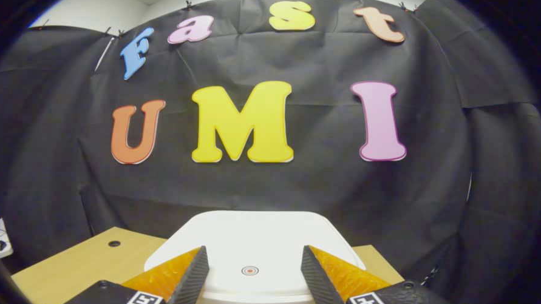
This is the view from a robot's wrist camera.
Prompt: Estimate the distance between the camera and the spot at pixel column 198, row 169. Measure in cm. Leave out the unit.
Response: 65.5

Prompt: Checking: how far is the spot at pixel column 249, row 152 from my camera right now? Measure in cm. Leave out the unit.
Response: 64.1

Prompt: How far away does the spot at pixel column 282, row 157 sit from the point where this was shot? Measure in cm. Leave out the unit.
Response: 62.6

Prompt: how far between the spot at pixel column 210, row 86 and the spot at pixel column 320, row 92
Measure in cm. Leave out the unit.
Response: 39.7

